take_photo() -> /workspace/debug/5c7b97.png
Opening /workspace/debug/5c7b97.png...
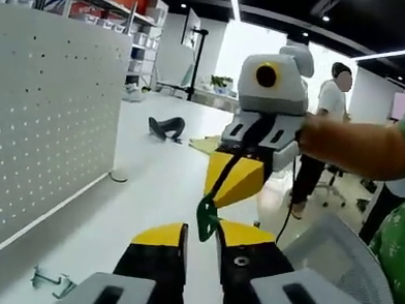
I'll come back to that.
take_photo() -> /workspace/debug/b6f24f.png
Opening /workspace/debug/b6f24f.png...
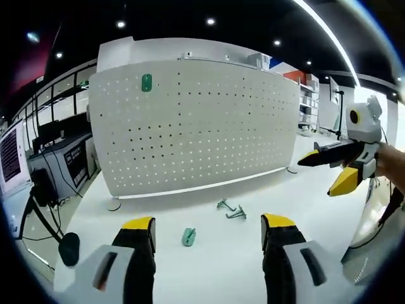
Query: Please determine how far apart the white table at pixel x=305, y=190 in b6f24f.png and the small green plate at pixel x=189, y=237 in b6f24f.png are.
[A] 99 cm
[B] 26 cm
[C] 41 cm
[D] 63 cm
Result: C
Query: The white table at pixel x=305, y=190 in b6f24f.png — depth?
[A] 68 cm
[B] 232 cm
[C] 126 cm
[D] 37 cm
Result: D
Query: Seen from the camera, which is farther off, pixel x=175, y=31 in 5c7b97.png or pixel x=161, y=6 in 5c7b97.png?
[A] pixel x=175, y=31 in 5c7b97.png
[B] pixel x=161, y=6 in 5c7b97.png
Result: A
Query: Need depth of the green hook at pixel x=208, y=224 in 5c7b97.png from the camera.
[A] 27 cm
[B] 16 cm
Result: B
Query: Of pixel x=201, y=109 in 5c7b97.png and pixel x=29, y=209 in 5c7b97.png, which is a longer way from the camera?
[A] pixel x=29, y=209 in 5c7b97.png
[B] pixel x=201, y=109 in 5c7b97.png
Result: B
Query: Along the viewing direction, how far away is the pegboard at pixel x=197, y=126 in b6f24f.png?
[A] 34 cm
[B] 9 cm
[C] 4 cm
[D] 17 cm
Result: A
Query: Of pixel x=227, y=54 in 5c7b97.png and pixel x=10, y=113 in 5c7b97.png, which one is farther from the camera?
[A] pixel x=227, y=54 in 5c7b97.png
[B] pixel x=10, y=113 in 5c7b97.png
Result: A
